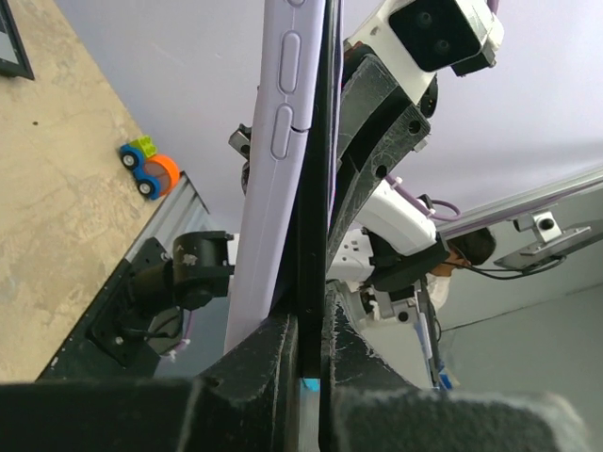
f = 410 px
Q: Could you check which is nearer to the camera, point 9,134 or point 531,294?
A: point 9,134
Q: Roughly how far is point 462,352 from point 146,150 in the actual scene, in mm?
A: 2935
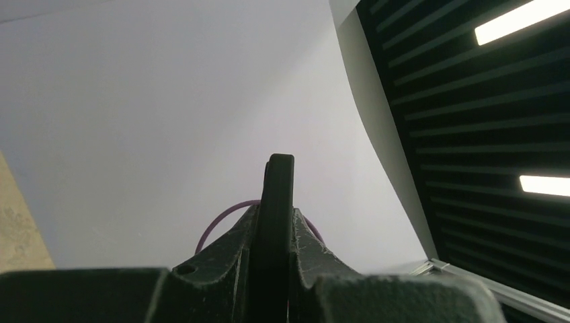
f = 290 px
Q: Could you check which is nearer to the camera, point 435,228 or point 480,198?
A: point 480,198
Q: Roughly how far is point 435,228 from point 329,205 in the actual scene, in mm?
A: 2177
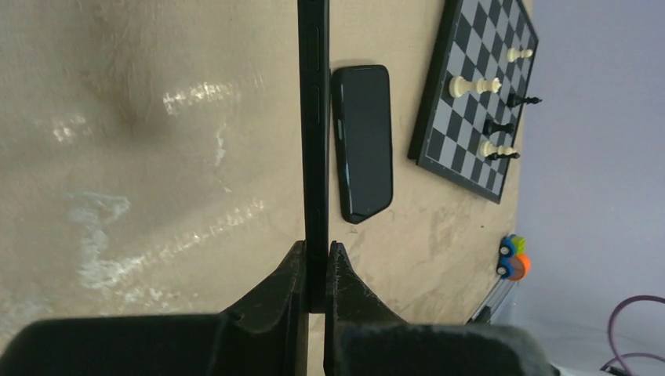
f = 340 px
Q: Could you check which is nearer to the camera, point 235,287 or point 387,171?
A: point 235,287
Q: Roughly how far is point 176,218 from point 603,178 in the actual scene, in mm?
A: 777
